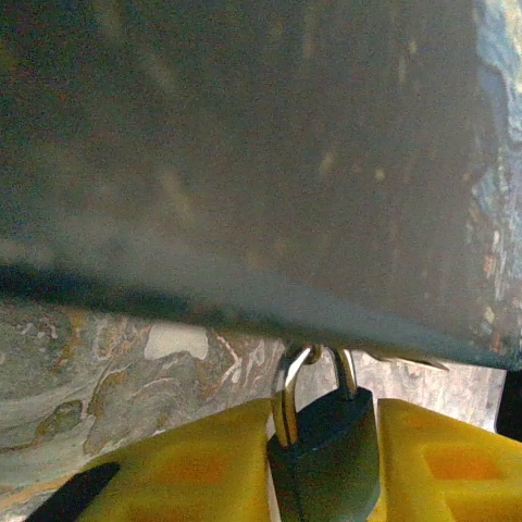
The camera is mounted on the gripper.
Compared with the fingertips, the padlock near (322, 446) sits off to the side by 0.1 centimetres to the left.
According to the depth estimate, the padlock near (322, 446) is 7.9 centimetres from the camera.
